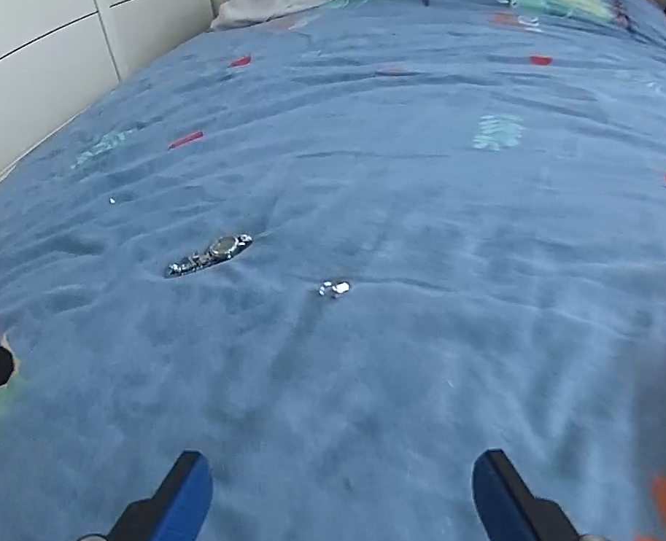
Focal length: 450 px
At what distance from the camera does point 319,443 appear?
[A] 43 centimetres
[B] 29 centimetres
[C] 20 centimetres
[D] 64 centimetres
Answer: [C]
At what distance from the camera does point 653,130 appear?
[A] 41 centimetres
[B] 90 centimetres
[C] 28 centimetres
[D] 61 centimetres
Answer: [A]
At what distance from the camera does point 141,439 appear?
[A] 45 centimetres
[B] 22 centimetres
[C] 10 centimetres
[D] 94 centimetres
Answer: [B]
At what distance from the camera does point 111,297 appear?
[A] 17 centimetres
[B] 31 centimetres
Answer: [B]
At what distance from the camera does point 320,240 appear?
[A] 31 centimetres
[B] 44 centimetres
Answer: [A]
